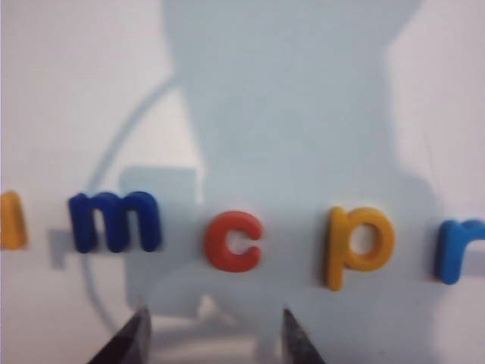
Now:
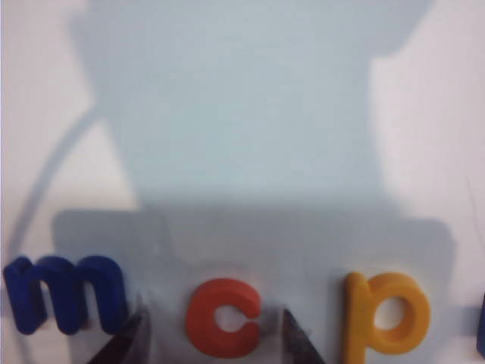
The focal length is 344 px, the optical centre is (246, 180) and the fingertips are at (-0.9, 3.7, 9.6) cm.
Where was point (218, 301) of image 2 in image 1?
[230, 225]
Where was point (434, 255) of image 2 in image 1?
[399, 193]
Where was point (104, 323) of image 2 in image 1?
[143, 243]
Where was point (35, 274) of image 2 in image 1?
[93, 203]
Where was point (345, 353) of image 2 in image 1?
[327, 270]
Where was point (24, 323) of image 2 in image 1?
[82, 242]
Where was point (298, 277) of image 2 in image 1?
[292, 210]
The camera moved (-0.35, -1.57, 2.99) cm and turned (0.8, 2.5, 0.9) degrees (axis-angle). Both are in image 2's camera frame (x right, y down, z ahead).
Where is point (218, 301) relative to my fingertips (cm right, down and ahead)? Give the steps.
Same point in image 1: (230, 225)
Lens distortion: small
Corrected for the turn = (230, 225) rotated by (-0.8, -2.5, -0.9) degrees = (216, 230)
Shift in y = 230 - 301 = -71 px
Pixels from centre = 230 - 180 = 50 px
Depth = (focal length * move down - pixels from centre * move ahead) / shift = (344 * (-1.57) - 50 * 2.99) / (-71) = (-540.08 - 149.5) / (-71) = -689.58 / (-71) = 9.7 cm
Right of the camera = (x - centre x) * depth / focal length = (218 - 246) * 9.7 / 344 = -0.8 cm
Down from the camera = (y - centre y) * depth / focal length = (301 - 180) * 9.7 / 344 = 3.4 cm
Offset = (right, down, depth) - fingertips = (-0.8, 3.4, 9.7) - (-0.9, 3.7, 9.6) = (0.1, -0.3, 0.1) cm
Is that point where the fingertips would close? yes
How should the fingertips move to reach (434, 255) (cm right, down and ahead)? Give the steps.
Same point in image 1: (399, 193)
Lens distortion: small
Corrected for the turn = (399, 193) rotated by (-0.8, -2.5, -0.9) degrees = (382, 195)
Shift in y = 195 - 255 = -60 px
Pixels from centre = 195 - 180 = 15 px
Depth = (focal length * move down - pixels from centre * move ahead) / shift = (344 * (-1.57) - 15 * 2.99) / (-60) = (-540.08 - 44.85) / (-60) = -584.93 / (-60) = 9.7 cm
Right of the camera = (x - centre x) * depth / focal length = (434 - 246) * 9.7 / 344 = 5.3 cm
Down from the camera = (y - centre y) * depth / focal length = (255 - 180) * 9.7 / 344 = 2.1 cm
Offset = (right, down, depth) - fingertips = (5.3, 2.1, 9.7) - (-0.9, 3.7, 9.6) = (6.2, -1.6, 0.1) cm
Is that point where the fingertips would close? no
